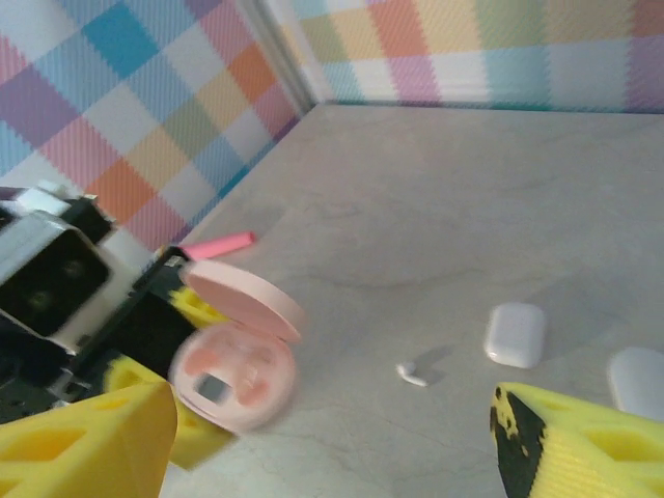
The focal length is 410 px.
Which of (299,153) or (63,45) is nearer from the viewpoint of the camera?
(63,45)

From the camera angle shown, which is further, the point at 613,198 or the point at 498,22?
the point at 498,22

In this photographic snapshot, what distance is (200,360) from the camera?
0.174 metres

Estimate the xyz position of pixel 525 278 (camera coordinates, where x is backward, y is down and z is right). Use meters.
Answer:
(-0.402, 0.028, 0.196)

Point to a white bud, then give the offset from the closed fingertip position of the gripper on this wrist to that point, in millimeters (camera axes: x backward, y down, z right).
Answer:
[409, 372], offset (-293, 81, 76)

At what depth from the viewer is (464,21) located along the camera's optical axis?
0.550 metres

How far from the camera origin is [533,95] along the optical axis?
0.566 metres

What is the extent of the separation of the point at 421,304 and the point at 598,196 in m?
0.217

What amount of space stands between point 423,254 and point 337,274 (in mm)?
111

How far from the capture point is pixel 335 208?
2.007ft

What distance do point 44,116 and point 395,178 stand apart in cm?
53.9

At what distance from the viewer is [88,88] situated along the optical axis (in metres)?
0.642

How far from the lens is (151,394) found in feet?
0.270

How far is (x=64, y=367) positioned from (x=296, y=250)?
408mm

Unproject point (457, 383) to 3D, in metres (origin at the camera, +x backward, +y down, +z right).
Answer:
(-0.366, 0.120, 0.117)

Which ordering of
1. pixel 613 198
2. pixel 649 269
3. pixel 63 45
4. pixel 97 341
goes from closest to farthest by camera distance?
pixel 97 341 → pixel 649 269 → pixel 613 198 → pixel 63 45

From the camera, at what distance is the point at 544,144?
1.660 ft

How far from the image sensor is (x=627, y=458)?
0.069 metres

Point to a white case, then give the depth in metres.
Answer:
[516, 335], 0.348 metres
